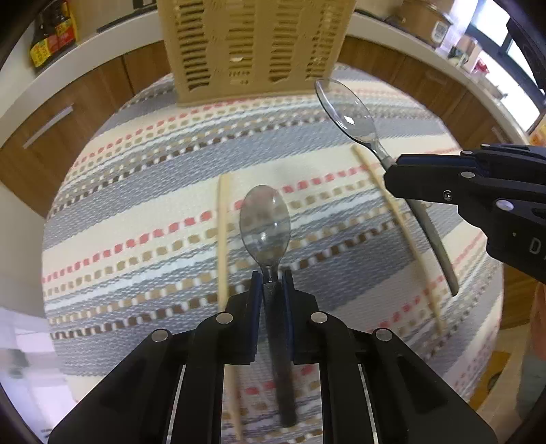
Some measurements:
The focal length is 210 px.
How far is the spot at pixel (412, 238) located from the striped mat at (137, 205)?
Options: 122 millimetres | 238 millimetres
238 millimetres
How far off is the spot at pixel (412, 238) from whoever took this picture?
Options: 407 millimetres | 253 millimetres | 97 millimetres | 157 millimetres
157 millimetres
How far away does the spot at pixel (307, 217) sit from the point where this was shot?
Options: 154 millimetres | 81 millimetres | 293 millimetres
154 millimetres
